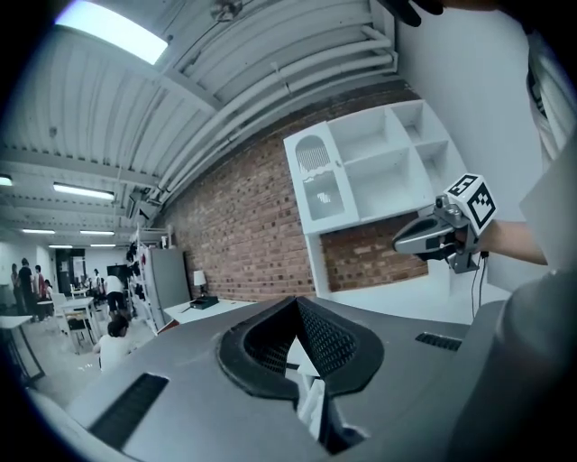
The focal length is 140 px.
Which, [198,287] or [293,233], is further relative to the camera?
[198,287]

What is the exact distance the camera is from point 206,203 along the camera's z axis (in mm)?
1625

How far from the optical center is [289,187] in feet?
3.744

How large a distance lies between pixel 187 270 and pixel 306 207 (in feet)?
7.063

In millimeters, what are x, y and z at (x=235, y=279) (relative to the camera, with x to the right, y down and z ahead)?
(-596, 526, 1363)

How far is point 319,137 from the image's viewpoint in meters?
0.714

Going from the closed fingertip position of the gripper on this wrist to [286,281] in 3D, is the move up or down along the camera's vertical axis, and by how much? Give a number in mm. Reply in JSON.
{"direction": "down", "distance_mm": 381}

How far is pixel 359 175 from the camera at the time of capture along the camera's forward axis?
0.813 metres

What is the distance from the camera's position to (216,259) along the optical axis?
1499 mm

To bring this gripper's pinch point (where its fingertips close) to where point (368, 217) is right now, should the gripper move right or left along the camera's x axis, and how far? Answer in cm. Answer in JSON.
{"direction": "right", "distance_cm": 37.8}

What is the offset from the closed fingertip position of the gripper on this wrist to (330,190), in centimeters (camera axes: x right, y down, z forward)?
(19.9, -26.3, 58.3)

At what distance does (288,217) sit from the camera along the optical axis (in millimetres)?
1140

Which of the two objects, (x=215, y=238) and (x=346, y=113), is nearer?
(x=346, y=113)

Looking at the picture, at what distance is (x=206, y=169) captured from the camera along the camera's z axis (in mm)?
1693

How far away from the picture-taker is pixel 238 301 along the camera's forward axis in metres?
1.302

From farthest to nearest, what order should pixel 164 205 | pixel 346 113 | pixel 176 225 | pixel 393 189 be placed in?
1. pixel 164 205
2. pixel 176 225
3. pixel 346 113
4. pixel 393 189

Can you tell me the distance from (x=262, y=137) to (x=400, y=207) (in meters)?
1.437

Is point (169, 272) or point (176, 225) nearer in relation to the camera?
point (169, 272)

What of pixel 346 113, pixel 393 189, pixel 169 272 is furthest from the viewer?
pixel 169 272

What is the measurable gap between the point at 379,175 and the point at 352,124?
384mm

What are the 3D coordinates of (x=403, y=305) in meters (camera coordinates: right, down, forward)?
(0.705, 0.473, 0.651)

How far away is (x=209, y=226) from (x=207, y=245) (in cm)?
24.5

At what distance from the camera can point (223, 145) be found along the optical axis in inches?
53.10

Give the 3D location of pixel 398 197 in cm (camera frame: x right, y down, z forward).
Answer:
(69.5, -21.5, 73.6)

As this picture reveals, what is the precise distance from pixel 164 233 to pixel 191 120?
1906 millimetres

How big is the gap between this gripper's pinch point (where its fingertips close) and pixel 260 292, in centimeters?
128.7

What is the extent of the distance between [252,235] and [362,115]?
128.6 cm
